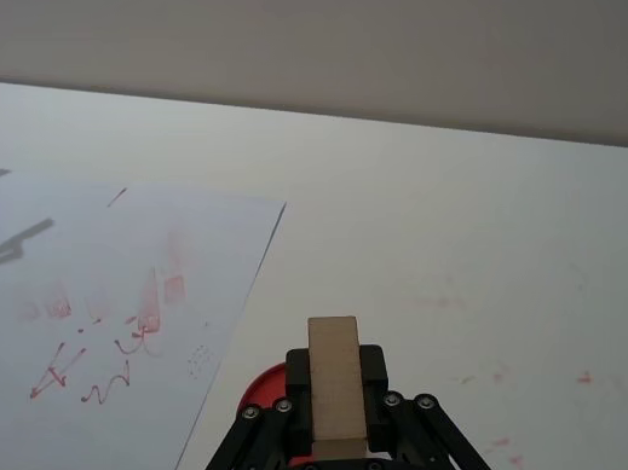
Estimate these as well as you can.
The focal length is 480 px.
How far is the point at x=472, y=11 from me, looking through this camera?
It's about 0.344 m away.
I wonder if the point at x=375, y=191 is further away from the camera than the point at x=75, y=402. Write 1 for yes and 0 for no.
1
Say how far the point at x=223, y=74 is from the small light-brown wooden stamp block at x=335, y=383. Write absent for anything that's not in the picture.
About 0.345 m, straight-line.
